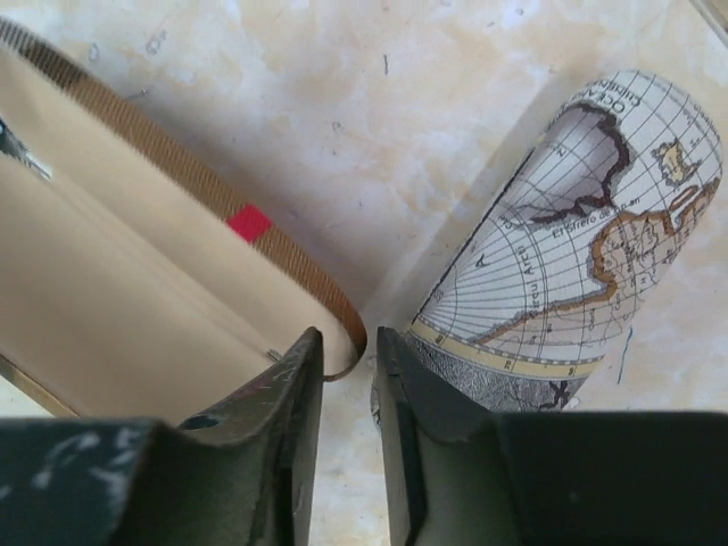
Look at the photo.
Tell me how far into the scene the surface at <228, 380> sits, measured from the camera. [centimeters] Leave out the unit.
17.0

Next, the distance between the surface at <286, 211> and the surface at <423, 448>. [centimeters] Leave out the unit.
13.0

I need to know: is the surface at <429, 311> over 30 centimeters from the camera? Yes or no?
No

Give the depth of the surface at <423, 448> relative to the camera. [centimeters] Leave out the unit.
6.7

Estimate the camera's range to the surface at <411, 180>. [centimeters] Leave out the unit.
17.8

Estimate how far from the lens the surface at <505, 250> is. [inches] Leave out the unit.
5.6

